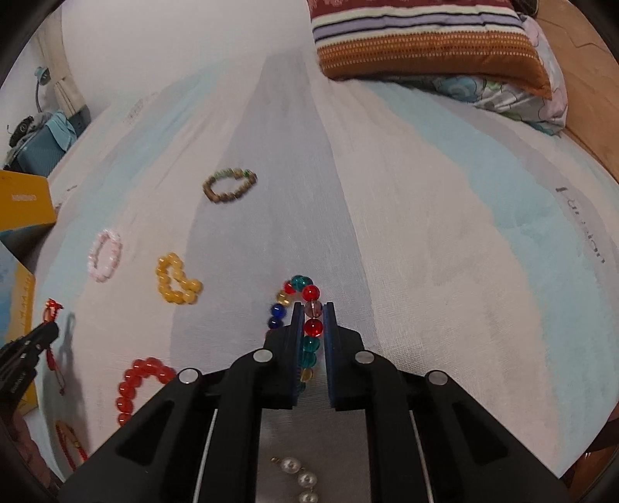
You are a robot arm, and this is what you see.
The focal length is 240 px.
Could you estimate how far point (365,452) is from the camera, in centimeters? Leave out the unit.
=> 10.1
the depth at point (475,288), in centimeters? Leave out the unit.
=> 15.5
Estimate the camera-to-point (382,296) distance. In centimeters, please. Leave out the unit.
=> 16.0
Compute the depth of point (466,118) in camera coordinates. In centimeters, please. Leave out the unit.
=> 37.2
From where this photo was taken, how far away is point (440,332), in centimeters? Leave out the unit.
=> 14.0
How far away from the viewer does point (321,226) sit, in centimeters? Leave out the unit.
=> 20.0
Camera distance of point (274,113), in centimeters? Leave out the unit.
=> 38.8
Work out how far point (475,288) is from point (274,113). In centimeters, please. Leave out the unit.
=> 42.1
